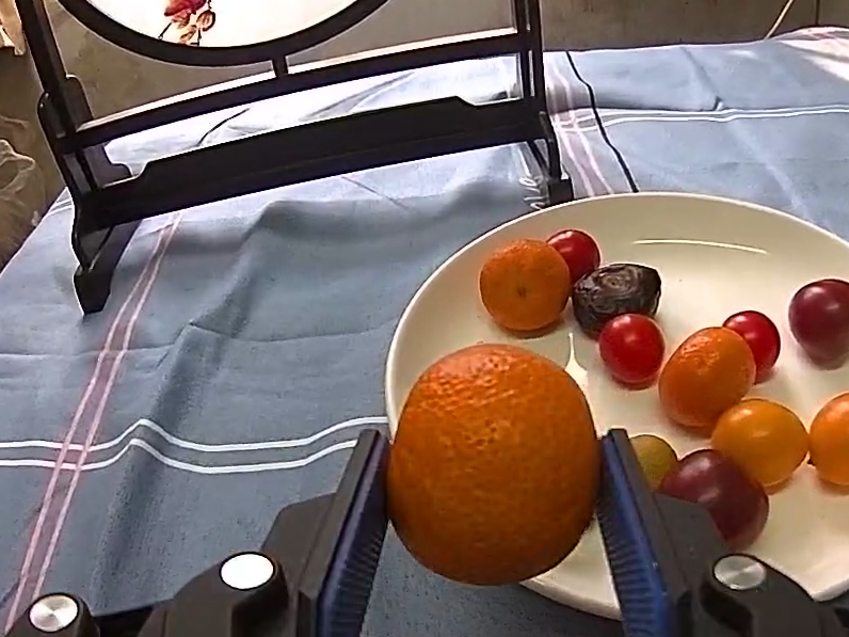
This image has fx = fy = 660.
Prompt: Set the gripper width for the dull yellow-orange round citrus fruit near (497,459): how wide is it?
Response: Just about 3.6 cm.

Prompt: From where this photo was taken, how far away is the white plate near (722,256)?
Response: Close to 35.3 cm.

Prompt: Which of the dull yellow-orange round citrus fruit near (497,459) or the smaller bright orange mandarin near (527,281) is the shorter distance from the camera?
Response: It looks like the dull yellow-orange round citrus fruit is nearer.

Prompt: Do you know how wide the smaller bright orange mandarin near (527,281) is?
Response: 4.5 cm

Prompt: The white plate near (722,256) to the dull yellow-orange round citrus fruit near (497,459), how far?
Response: Roughly 28.6 cm in a straight line.

